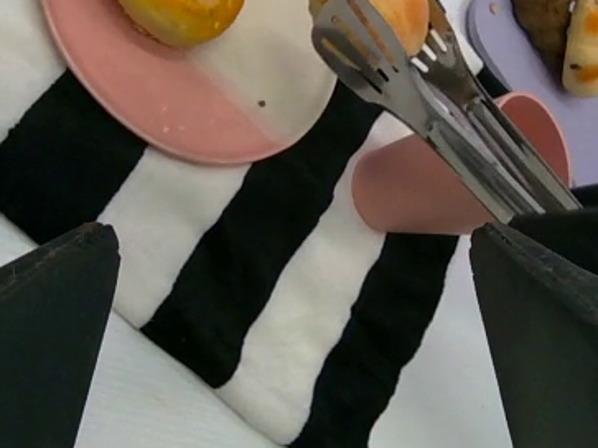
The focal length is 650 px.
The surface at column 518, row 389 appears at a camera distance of 4.9 inches.
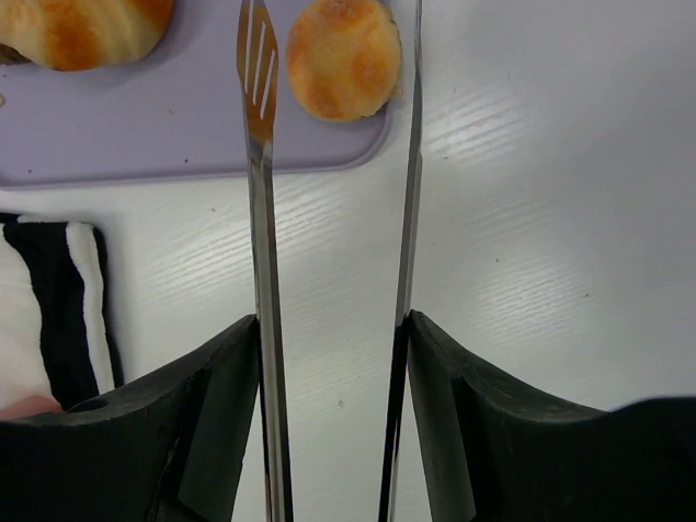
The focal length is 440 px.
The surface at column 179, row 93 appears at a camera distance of 10.9 inches.
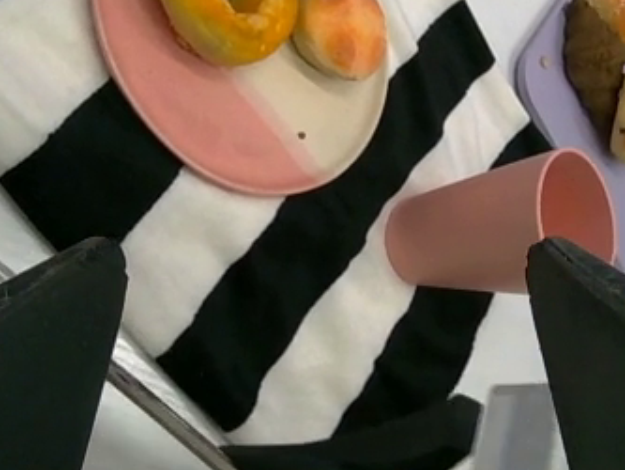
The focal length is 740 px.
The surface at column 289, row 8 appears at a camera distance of 15.6 inches.
